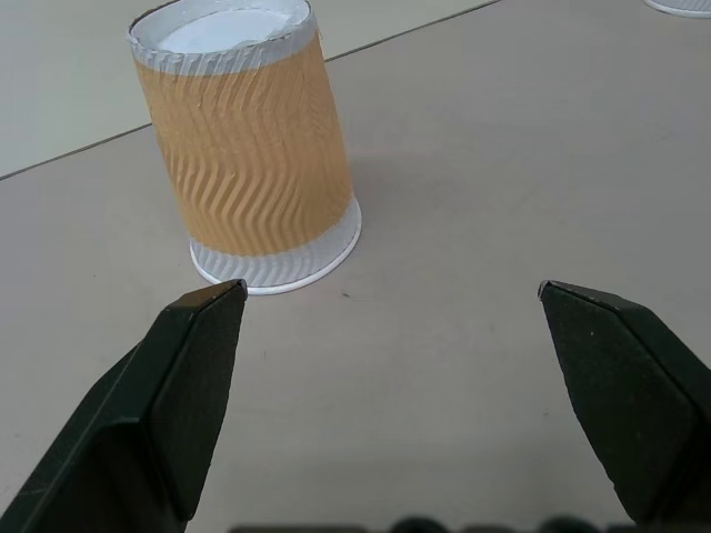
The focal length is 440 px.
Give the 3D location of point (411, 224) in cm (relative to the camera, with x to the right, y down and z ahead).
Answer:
(2.3, -1.9, 18.6)

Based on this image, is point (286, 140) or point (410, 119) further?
point (410, 119)

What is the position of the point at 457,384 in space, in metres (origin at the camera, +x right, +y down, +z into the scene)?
(0.031, 0.036, 0.136)

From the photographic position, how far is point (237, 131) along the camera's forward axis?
0.131m

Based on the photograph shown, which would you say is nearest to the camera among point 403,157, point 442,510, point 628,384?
point 628,384

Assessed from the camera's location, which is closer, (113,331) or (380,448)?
(380,448)

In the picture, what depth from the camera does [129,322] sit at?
0.160 m

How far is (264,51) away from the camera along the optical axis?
12.1 cm

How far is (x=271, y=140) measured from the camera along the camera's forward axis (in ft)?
0.444

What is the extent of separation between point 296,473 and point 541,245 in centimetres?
12.2

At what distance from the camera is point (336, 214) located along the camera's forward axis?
0.553 ft

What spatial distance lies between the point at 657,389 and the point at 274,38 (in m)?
0.121

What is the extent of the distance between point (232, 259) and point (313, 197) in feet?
0.130

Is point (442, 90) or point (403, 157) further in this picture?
point (442, 90)

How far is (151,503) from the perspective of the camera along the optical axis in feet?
0.207

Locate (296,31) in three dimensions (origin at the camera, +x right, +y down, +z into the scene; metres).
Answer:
(-0.017, -0.068, 0.125)

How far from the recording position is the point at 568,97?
243 millimetres

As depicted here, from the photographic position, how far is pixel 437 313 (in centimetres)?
15.6

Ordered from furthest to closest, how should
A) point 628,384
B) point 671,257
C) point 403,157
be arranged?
1. point 403,157
2. point 671,257
3. point 628,384

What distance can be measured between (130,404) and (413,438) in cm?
8.6

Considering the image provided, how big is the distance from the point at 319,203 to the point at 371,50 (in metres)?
0.189

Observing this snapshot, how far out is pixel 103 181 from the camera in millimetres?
219

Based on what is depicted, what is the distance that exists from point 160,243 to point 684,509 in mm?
186
